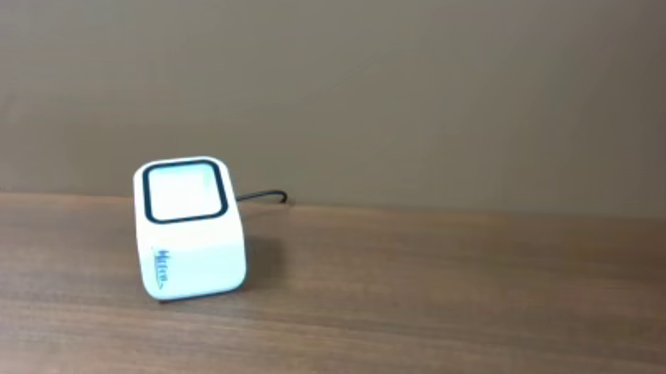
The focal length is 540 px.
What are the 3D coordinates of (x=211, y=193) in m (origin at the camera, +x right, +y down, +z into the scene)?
(-0.113, 0.006, 0.494)

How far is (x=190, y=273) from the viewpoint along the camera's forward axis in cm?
45.6

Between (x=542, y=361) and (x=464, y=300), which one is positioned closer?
(x=542, y=361)

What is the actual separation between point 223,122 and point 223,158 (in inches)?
1.79

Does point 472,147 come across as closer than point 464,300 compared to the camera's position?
No

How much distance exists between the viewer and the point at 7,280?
48.4cm

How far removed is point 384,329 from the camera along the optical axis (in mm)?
433

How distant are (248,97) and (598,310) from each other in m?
0.406

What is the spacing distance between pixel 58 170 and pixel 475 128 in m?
0.511

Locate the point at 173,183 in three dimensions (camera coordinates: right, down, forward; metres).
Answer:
(-0.150, -0.003, 0.496)

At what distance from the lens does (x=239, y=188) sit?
656 mm

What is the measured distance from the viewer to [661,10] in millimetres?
546

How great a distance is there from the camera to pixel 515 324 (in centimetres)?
44.3

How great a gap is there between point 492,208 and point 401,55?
0.207m

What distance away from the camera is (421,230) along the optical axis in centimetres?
59.5

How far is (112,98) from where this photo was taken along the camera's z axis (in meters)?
0.623

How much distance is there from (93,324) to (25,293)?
93mm

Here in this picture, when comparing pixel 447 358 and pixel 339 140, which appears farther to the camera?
pixel 339 140

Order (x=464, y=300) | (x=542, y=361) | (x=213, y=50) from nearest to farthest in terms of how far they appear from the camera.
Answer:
1. (x=542, y=361)
2. (x=464, y=300)
3. (x=213, y=50)

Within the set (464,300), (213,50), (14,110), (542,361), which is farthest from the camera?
(14,110)

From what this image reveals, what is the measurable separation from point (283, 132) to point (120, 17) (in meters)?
0.219

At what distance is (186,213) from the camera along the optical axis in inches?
18.50

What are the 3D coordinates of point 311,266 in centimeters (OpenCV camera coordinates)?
(-2.2, 7.7, 51.9)
